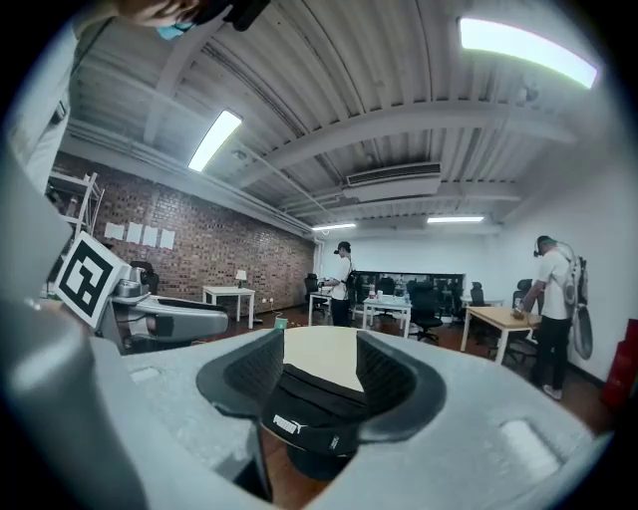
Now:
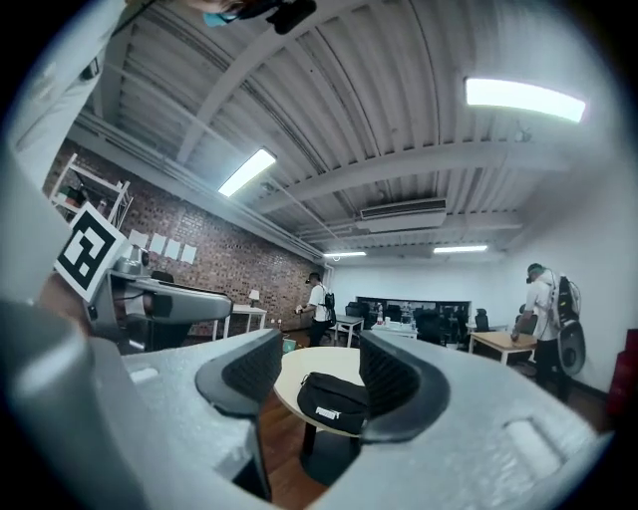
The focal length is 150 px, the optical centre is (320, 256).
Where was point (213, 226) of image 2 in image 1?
[190, 207]
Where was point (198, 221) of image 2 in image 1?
[174, 203]
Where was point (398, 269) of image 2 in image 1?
[390, 241]
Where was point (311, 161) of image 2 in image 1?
[288, 123]
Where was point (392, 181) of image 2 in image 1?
[380, 142]
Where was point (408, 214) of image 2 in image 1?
[399, 180]
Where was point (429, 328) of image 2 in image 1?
[422, 300]
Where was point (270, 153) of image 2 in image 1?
[235, 114]
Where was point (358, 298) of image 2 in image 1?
[350, 272]
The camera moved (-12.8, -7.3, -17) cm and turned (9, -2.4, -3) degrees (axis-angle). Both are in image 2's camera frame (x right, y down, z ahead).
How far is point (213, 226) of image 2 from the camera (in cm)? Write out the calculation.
Match in image 1: (190, 207)
Lens distortion: too large to triangulate
Estimated depth ≈ 254.4 cm
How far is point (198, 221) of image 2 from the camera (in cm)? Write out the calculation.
Match in image 1: (174, 203)
Lens distortion: too large to triangulate
Estimated depth ≈ 229.9 cm
